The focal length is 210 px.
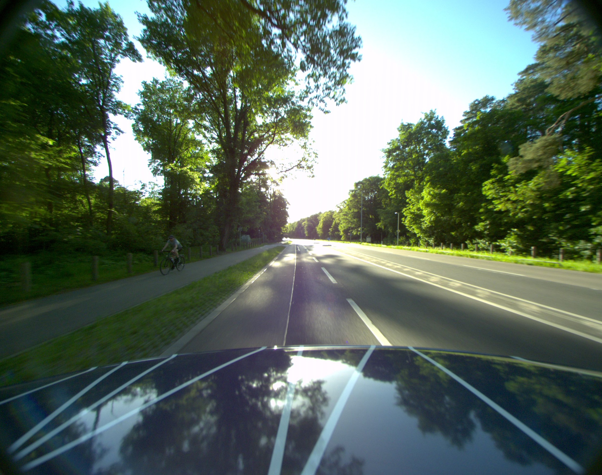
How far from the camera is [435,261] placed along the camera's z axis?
1355 centimetres

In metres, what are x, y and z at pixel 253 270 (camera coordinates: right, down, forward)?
(-2.62, 1.61, 11.26)

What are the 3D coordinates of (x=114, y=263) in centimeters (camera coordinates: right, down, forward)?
(-1003, 126, 1130)

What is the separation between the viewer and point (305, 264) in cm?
1337

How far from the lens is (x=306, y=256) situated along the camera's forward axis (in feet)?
62.7

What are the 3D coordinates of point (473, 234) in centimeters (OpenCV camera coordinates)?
(1660, -54, 2045)

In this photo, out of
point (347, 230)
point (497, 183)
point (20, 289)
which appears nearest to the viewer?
point (20, 289)

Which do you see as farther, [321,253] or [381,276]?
[321,253]

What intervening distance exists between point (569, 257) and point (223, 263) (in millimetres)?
21320

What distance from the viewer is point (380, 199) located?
5789 cm

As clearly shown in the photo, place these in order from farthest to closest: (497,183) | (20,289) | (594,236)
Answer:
(497,183)
(594,236)
(20,289)

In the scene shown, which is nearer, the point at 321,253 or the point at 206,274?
the point at 206,274

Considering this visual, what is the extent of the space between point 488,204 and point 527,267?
367 inches

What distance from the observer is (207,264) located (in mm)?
13282

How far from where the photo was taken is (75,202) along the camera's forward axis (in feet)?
48.8

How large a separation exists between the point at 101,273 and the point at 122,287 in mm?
2490

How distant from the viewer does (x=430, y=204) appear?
2339 centimetres

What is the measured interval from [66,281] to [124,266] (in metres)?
3.49

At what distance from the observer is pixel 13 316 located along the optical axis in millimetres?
4545

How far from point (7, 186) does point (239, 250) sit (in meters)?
19.5

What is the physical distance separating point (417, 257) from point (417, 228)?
1540cm

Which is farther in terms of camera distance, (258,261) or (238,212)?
(238,212)

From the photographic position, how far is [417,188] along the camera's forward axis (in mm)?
29539
